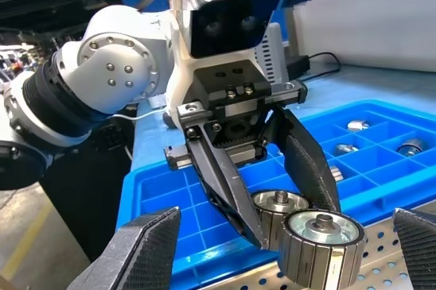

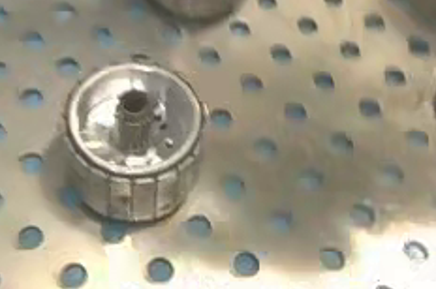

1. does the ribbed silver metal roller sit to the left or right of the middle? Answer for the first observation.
right
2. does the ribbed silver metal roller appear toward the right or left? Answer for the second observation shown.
left
